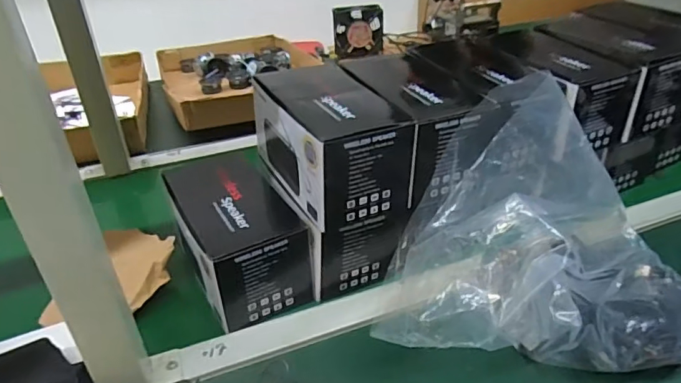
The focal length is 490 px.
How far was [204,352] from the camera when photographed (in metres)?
0.490

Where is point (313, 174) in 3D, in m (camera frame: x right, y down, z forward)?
(-0.026, -0.016, 0.478)

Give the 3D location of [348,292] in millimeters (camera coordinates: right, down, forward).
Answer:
(9, 113, 550)

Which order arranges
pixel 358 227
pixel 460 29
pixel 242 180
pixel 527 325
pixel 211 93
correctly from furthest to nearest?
pixel 460 29, pixel 211 93, pixel 242 180, pixel 358 227, pixel 527 325

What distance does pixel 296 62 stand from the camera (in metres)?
1.225

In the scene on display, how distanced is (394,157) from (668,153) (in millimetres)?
527

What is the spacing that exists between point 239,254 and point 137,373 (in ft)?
0.444

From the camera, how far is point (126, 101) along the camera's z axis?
3.553 ft

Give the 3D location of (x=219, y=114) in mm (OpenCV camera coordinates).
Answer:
(-220, -141, 897)

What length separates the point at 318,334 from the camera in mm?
479

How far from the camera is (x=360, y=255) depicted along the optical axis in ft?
1.792

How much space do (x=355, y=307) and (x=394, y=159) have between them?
0.160 m

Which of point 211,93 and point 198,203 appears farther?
point 211,93

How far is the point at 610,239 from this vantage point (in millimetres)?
565

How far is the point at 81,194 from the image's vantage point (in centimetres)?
36.4

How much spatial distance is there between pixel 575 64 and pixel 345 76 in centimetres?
28.9

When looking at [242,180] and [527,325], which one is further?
[242,180]

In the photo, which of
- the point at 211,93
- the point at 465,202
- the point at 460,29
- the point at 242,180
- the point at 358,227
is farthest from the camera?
the point at 460,29

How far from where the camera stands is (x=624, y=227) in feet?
1.859

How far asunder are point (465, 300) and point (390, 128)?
176mm

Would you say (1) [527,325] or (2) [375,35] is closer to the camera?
(1) [527,325]

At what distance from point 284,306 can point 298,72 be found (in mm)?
282

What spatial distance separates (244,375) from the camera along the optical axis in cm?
45.4
